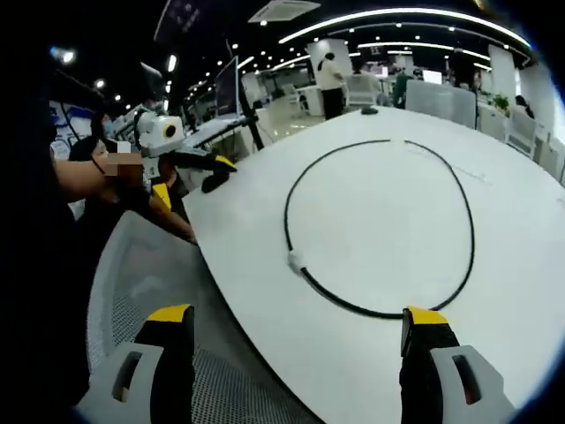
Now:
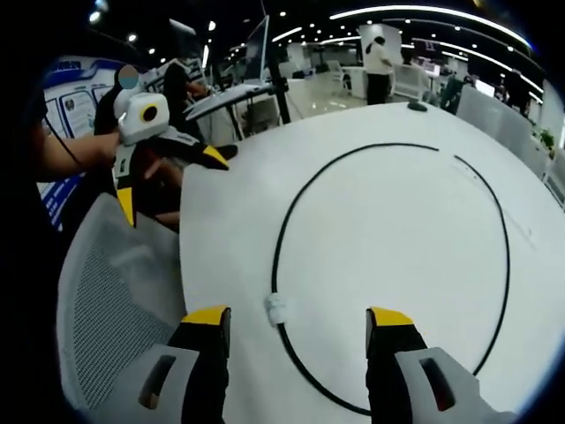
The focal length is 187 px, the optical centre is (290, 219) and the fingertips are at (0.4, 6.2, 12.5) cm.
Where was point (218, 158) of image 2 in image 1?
[229, 164]
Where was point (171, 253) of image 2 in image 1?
[193, 263]
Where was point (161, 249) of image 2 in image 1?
[182, 260]
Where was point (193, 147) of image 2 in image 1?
[206, 157]
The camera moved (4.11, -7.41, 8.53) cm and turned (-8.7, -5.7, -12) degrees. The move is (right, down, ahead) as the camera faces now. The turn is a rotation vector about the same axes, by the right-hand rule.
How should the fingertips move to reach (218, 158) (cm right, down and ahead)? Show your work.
Match in image 1: (229, 164)
Lens distortion: too large to triangulate
Depth by eye ≈ 24.9 cm
Right of the camera ≈ -10.6 cm
Down from the camera ≈ -8.9 cm
From the fingertips = (right, down, depth) - fingertips = (-10.6, -8.9, 24.9) - (0.4, 6.2, 12.5) = (-11.0, -15.1, 12.4) cm
Between the fingers? no
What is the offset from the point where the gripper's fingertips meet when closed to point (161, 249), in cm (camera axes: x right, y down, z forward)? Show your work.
Match in image 1: (182, 260)
Lens distortion: too large to triangulate
Depth by eye ≈ 26.5 cm
Right of the camera ≈ -22.5 cm
Down from the camera ≈ 5.2 cm
From the fingertips = (right, down, depth) - fingertips = (-22.5, 5.2, 26.5) - (0.4, 6.2, 12.5) = (-22.9, -1.0, 14.0) cm
Between the fingers? no
